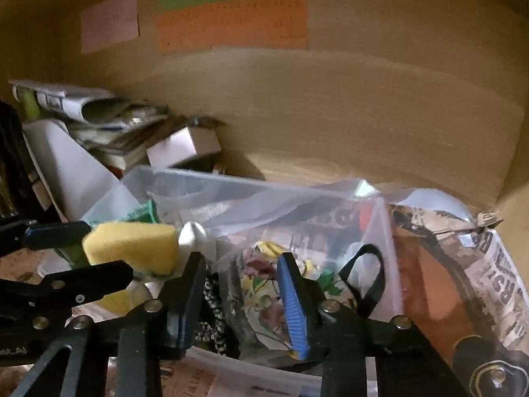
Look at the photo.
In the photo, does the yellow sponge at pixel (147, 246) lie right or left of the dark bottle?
right
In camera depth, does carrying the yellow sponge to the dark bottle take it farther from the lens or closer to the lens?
farther
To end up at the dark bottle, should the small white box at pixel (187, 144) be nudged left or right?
left
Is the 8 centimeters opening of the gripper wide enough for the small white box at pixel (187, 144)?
yes
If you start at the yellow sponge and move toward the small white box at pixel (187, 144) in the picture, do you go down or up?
up
